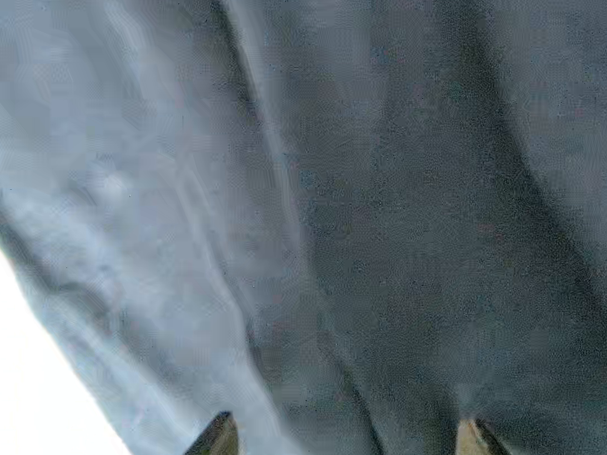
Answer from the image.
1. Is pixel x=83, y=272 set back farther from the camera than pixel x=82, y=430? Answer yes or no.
no
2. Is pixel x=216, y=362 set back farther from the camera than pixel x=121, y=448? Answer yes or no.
no
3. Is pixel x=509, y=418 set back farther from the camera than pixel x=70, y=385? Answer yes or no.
no
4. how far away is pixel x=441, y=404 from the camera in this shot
Pixel x=441, y=404 is at a depth of 9.4 cm.
